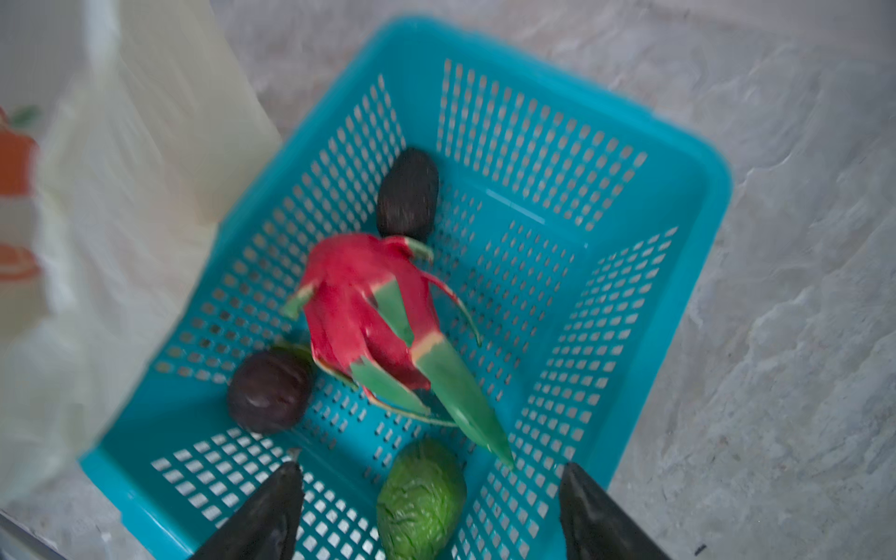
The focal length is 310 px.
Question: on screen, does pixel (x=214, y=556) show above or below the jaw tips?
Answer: Pixel (x=214, y=556) appears below the jaw tips in the shot.

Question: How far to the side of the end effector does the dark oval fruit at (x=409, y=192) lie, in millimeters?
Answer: Roughly 24 mm left for the dark oval fruit at (x=409, y=192).

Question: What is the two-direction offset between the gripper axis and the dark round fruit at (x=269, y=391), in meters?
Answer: To line the gripper up with the dark round fruit at (x=269, y=391) in its own frame, it should move 0.119 m left and 0.069 m down.

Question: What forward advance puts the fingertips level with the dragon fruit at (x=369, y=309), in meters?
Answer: Looks like 0.102 m.

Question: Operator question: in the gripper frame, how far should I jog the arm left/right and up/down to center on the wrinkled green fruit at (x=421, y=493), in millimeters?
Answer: The alignment correction needed for the wrinkled green fruit at (x=421, y=493) in the gripper's own frame is 11 mm left and 112 mm down.

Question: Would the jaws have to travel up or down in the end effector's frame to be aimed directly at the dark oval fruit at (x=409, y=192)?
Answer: In the gripper frame, the vertical direction toward the dark oval fruit at (x=409, y=192) is up.

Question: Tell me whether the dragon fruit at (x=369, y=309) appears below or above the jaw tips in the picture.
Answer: In the picture, the dragon fruit at (x=369, y=309) is above the jaw tips.

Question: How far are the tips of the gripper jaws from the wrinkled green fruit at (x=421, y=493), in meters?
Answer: It's 0.130 m.

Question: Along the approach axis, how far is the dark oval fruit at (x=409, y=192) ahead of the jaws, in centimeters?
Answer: About 19.7 cm, forward only.

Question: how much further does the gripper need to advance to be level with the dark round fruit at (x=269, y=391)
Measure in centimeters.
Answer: Something like 10.6 cm.

